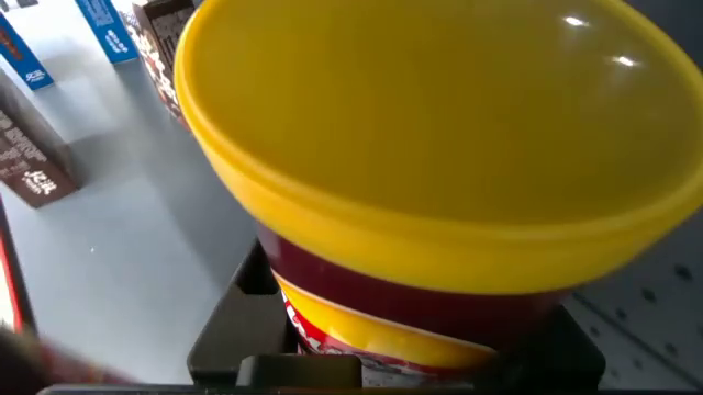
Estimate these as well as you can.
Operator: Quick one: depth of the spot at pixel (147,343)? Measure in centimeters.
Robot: 28 cm
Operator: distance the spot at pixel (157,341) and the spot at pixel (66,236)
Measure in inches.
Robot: 7 in
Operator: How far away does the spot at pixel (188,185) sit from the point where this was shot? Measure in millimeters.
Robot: 401 mm
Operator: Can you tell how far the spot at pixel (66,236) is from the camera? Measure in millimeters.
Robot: 360 mm
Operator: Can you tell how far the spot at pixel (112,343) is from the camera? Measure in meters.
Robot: 0.28 m
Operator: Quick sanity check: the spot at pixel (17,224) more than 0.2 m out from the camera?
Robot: yep
